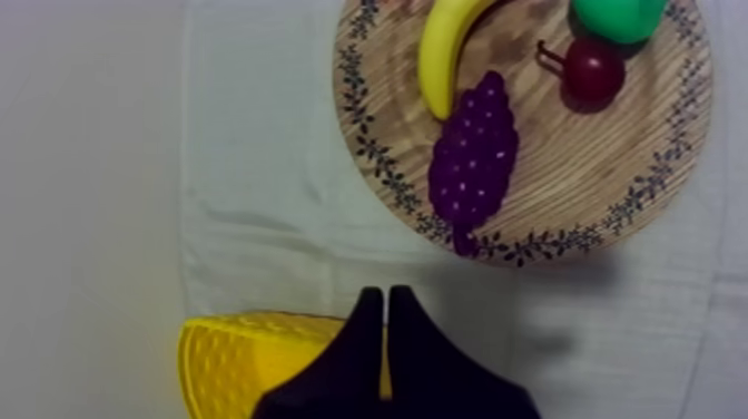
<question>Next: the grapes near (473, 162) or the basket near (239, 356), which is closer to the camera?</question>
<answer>The nearer one is the grapes.</answer>
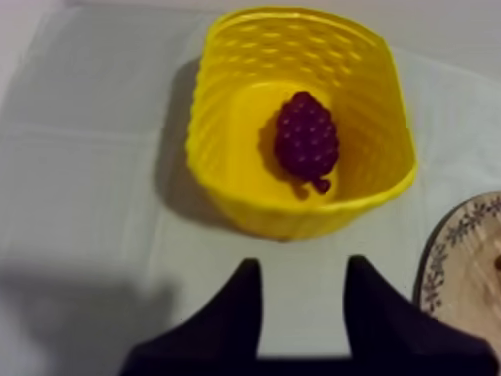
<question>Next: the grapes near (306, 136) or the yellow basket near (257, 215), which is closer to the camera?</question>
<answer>The nearer one is the yellow basket.</answer>
